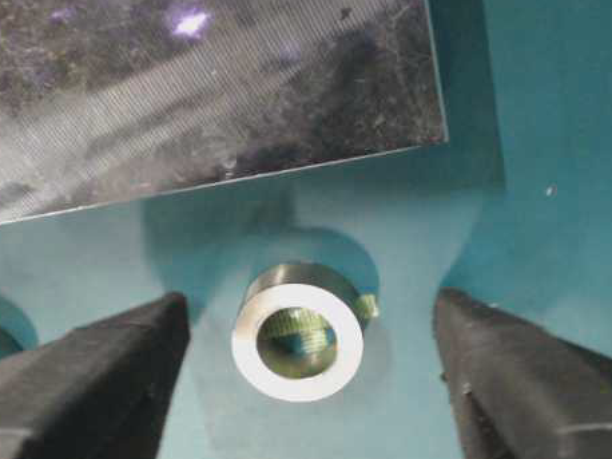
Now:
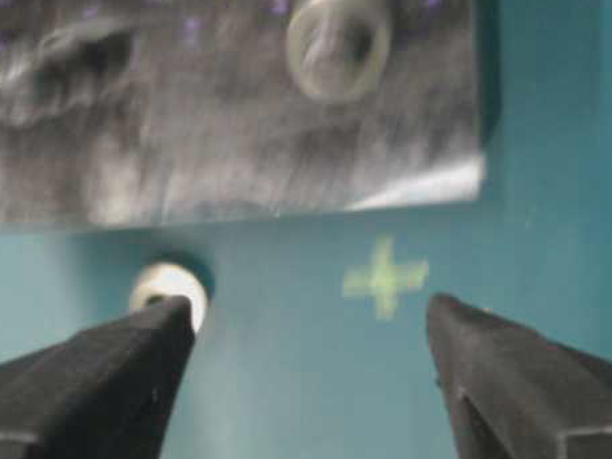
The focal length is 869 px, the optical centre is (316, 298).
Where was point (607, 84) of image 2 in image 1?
out of view
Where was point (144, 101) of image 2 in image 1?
out of view
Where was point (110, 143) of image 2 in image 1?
out of view
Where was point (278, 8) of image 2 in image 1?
out of view
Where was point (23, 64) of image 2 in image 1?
out of view
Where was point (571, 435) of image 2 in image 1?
on the gripper
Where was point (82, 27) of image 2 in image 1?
out of view
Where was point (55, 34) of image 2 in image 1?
out of view
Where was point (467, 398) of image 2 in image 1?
on the gripper
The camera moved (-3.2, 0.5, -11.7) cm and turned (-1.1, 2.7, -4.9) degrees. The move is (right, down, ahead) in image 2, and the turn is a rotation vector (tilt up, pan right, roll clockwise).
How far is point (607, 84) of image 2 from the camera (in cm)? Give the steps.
Match in image 1: out of view, so can't triangulate
Estimated depth ≈ 25.7 cm
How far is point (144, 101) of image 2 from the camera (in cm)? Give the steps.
Match in image 1: out of view, so can't triangulate
Estimated depth ≈ 24.2 cm
